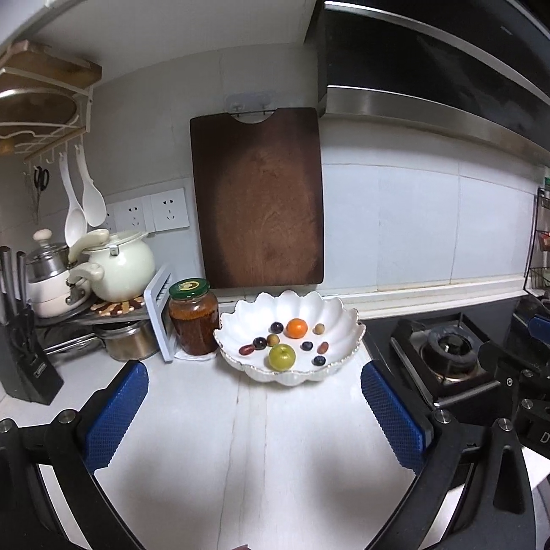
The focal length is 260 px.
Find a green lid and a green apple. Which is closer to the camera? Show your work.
Green lid: at (189, 288), depth ≈ 48.4 cm
Green apple: at (281, 356), depth ≈ 43.0 cm
Comparison: 43.0 < 48.4
Closer: green apple
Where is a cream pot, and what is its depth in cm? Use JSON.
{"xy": [122, 267], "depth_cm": 45.6}
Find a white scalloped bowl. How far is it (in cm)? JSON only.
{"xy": [336, 307], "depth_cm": 54.6}
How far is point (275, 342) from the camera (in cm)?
50.7
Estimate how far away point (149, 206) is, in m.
0.544
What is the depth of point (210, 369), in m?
0.482
